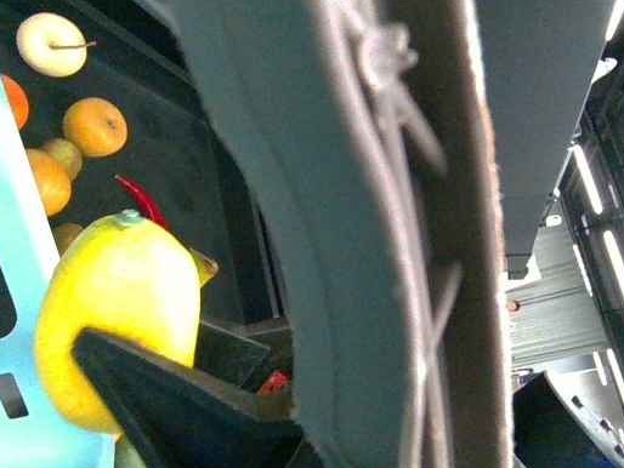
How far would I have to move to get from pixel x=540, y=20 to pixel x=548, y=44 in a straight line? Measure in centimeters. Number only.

2.0

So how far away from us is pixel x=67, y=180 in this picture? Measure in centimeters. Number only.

58.2

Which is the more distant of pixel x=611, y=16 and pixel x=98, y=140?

pixel x=98, y=140

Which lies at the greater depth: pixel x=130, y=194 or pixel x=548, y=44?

pixel x=130, y=194

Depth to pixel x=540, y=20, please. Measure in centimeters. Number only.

14.8

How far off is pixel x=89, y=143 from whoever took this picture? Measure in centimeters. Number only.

66.6

